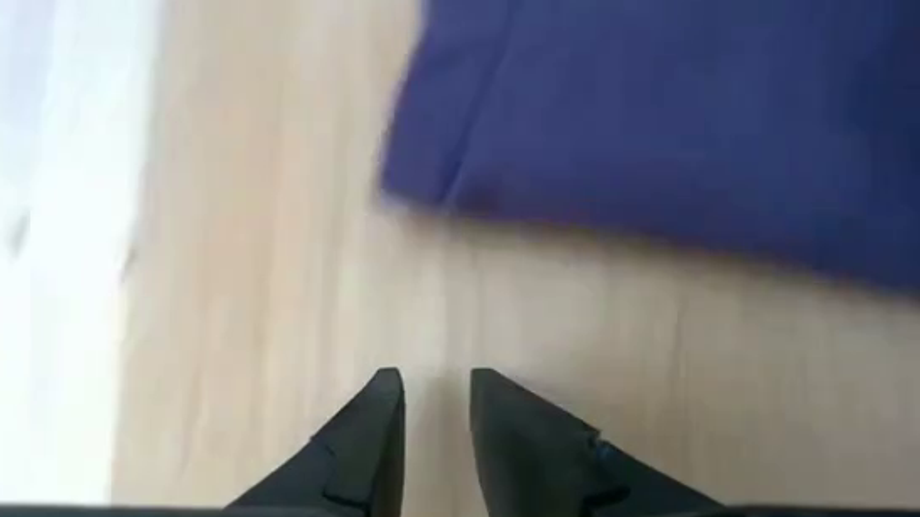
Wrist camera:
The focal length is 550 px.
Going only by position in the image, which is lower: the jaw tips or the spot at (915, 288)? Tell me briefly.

In the image, the jaw tips appear lower than the spot at (915, 288).

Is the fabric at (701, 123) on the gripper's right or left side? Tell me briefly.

That's right.

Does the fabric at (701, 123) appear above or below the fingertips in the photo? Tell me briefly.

In the photo, the fabric at (701, 123) is above the fingertips.

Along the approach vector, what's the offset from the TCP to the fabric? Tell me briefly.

Around 1.4 cm forward.

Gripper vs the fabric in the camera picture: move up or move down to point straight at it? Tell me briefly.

Up, toward the fabric.

